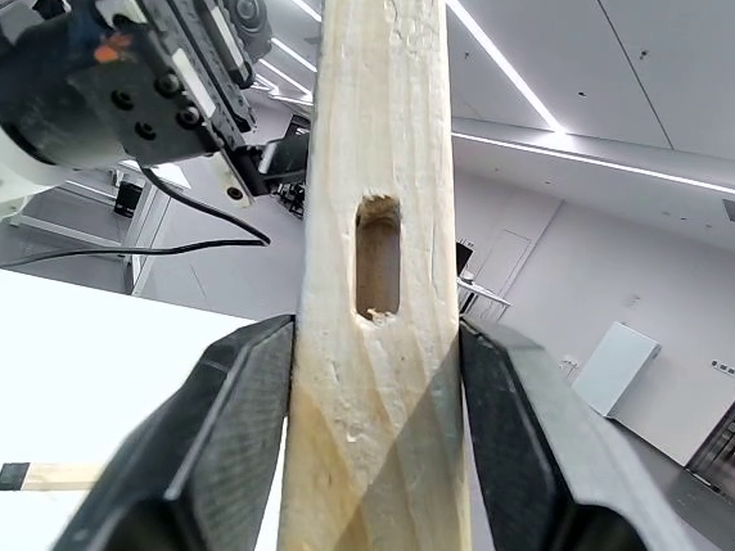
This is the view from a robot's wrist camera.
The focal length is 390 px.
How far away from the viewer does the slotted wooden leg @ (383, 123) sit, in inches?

4 inches, roughly.

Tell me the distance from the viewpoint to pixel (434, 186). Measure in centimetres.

Around 10 centimetres.

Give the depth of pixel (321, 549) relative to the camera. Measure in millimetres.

It's about 78 millimetres away.

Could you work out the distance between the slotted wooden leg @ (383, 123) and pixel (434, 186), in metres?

About 0.02 metres, straight-line.

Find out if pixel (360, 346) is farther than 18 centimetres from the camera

No

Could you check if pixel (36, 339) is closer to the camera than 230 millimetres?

No

